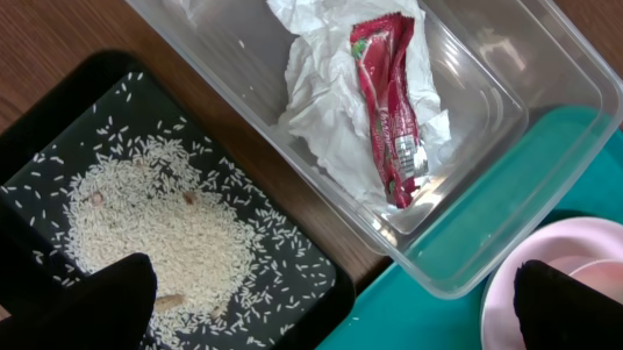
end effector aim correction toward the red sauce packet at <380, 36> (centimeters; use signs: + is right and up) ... (3, 2)
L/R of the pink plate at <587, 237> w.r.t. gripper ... right
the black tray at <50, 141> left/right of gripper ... left
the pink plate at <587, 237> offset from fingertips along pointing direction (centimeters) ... 20
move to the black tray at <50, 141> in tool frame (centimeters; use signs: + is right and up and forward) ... (-23, -6, 20)
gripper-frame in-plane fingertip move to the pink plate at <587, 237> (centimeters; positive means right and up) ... (23, -16)
